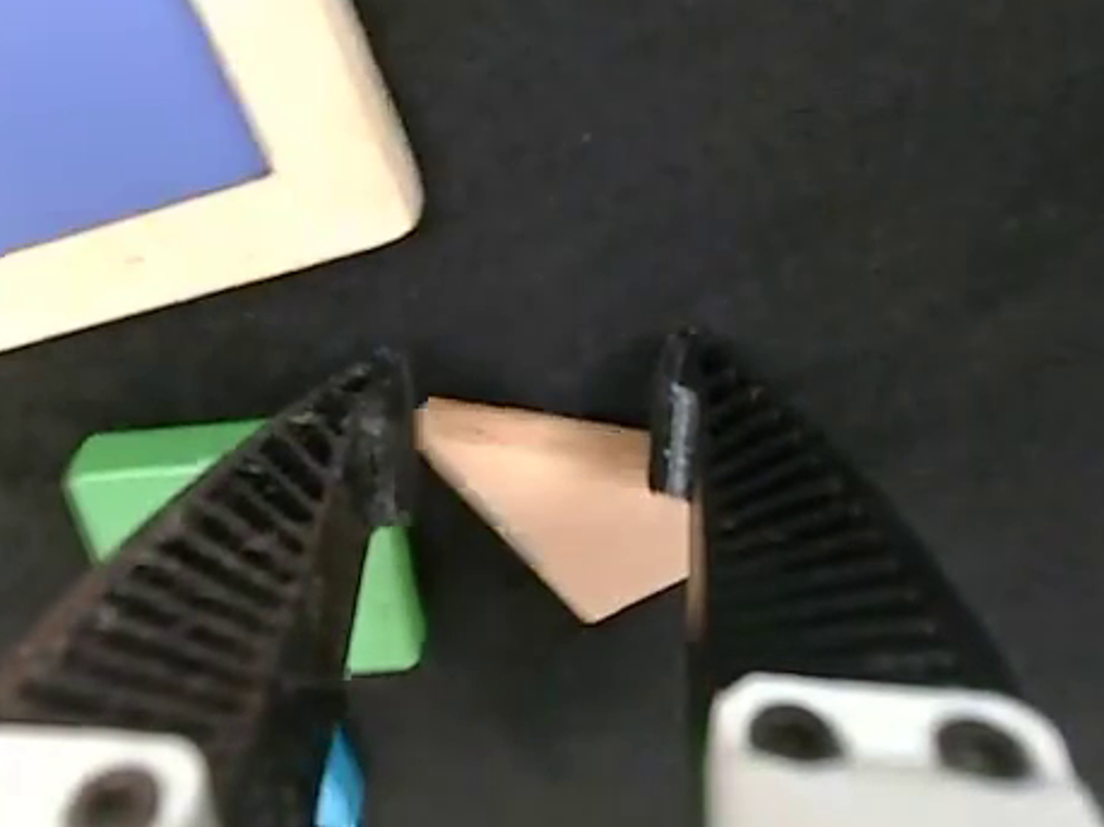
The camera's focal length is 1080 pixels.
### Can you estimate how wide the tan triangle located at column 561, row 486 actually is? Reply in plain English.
The width across the tan triangle located at column 561, row 486 works out to 2.0 centimeters.

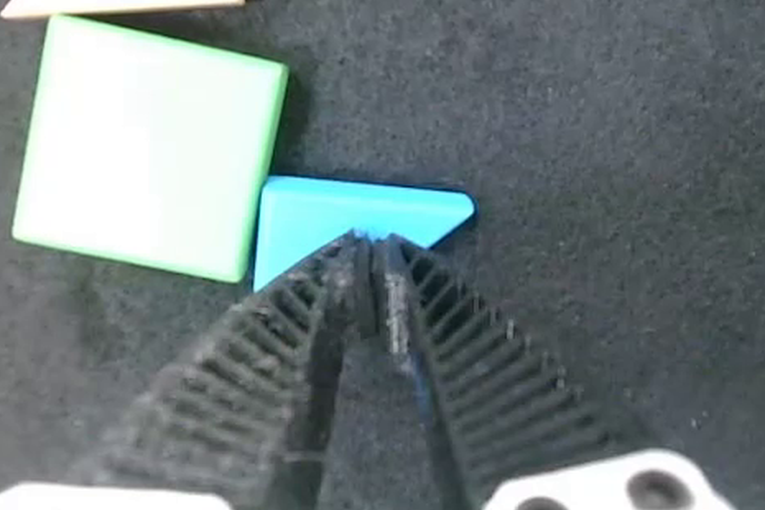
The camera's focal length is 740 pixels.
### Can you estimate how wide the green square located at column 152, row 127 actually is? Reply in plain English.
The width across the green square located at column 152, row 127 works out to 3.6 centimeters.

